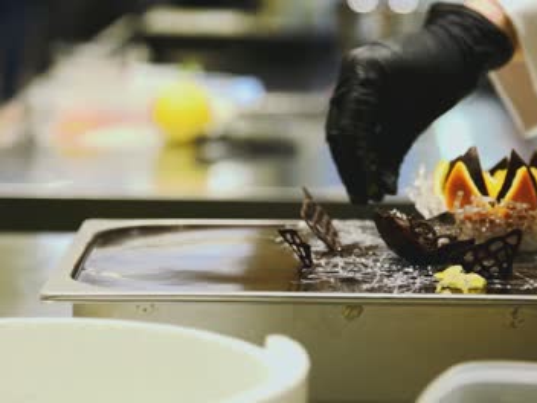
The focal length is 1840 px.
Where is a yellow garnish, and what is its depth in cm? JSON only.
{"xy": [458, 281], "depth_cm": 138.1}
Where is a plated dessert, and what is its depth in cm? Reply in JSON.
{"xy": [458, 234], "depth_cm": 147.9}
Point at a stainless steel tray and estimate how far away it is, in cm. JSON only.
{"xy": [284, 270], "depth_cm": 142.8}
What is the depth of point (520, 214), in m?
1.510
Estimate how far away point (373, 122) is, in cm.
157.3
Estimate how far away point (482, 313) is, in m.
1.342
